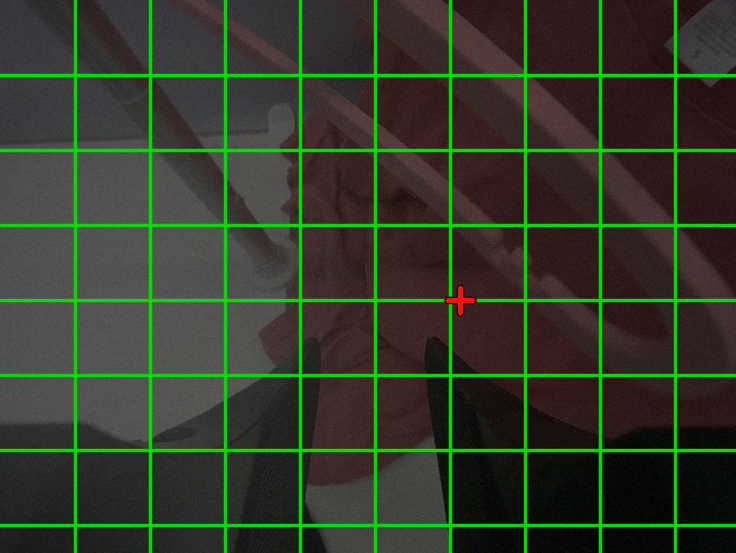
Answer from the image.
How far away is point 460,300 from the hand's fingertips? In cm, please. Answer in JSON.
{"result_cm": 24.0}
